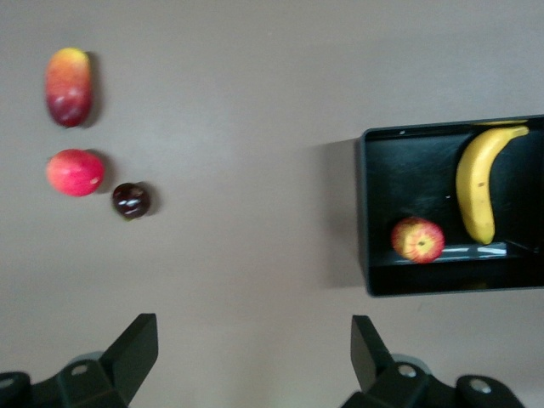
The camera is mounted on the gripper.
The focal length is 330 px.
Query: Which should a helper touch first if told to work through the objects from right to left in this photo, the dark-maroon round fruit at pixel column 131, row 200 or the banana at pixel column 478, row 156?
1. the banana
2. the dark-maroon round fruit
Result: 1. the banana
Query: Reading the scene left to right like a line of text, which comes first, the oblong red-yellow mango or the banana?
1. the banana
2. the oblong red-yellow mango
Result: 2. the oblong red-yellow mango
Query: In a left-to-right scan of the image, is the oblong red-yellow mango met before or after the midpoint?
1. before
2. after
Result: 1. before
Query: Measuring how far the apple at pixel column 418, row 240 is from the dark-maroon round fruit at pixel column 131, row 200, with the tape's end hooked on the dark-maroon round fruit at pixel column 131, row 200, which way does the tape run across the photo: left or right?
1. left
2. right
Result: 2. right
